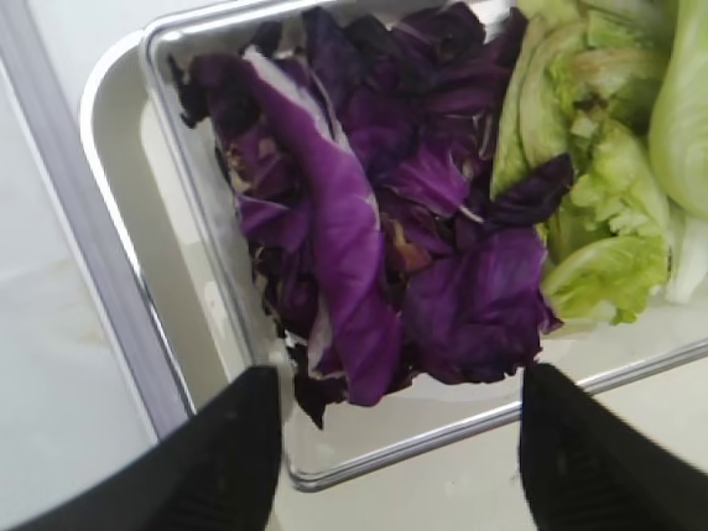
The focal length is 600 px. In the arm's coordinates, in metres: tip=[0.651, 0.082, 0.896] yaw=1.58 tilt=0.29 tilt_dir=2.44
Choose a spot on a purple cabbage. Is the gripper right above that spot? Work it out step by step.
Purple cabbage: at (371, 249)
Spot straight below the gripper: (358, 330)
Error right in the image: about 0.004 m
Error up in the image: about 0.024 m
Image right, in the arm's axes = (cos(yaw), sin(yaw)) = (cos(1.58), sin(1.58)) = (-0.009, 1.000)
Image up, in the arm's axes = (-sin(yaw), cos(yaw)) = (-1.000, -0.009)
Move = error right * image right + error up * image up = 0.004 * (-0.009, 1.000) + 0.024 * (-1.000, -0.009) = (-0.024, 0.004) m
New position = tip + move = (0.651, 0.082) + (-0.024, 0.004) = (0.627, 0.086) m
Length of the move = sqrt((-0.024)^2 + 0.004^2) = 0.024 m
Lined up (within 0.02 m)? 0.024 >= 0.02, so no
